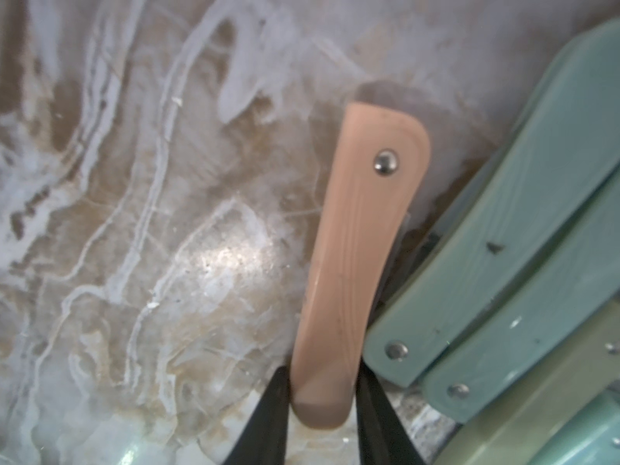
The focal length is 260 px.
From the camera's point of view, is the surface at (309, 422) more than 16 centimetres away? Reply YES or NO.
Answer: NO
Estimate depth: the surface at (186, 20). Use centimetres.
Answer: roughly 6.4 centimetres
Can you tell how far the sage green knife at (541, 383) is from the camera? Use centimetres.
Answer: roughly 7.6 centimetres
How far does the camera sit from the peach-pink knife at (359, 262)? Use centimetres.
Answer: roughly 6.9 centimetres
